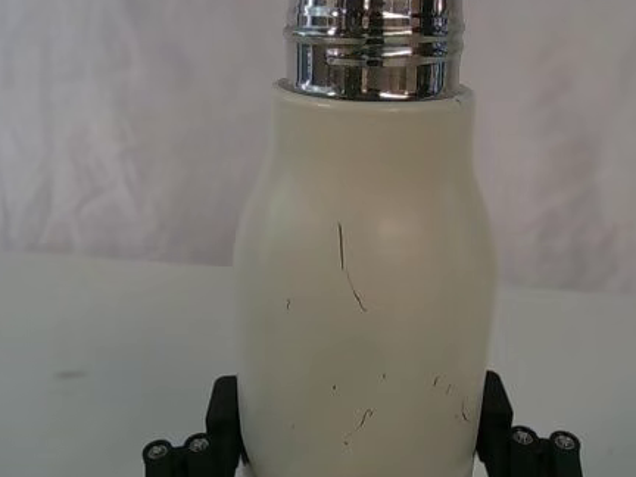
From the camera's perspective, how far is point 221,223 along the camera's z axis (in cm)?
57.0

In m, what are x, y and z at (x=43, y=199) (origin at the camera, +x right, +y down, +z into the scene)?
(-0.281, -0.040, 0.599)

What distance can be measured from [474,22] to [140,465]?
0.40 meters

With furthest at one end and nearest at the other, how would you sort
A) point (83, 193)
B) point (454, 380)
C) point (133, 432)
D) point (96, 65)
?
point (83, 193) > point (96, 65) > point (133, 432) > point (454, 380)

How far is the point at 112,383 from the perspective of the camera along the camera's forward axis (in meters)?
0.37

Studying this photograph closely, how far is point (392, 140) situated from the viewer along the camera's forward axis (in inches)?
4.73

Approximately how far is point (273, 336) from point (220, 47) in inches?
16.44

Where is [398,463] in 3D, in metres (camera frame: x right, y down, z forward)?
(0.020, 0.055, 0.146)

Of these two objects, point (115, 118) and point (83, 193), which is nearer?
point (115, 118)

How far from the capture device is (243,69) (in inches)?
19.98

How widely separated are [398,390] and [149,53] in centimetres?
46.4

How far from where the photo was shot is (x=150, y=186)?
57.0 centimetres

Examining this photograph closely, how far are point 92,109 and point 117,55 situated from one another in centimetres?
6.1

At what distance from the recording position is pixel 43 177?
0.59 meters

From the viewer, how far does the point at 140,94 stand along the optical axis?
1.755 ft

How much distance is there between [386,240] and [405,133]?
2.3cm

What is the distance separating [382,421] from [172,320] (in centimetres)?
31.7

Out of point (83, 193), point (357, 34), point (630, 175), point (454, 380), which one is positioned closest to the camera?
point (357, 34)

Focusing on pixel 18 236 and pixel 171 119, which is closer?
pixel 171 119

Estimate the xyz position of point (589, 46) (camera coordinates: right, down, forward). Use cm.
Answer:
(21.8, -15.4, 44.9)

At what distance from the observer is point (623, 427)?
317 mm

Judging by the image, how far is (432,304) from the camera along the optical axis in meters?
0.13
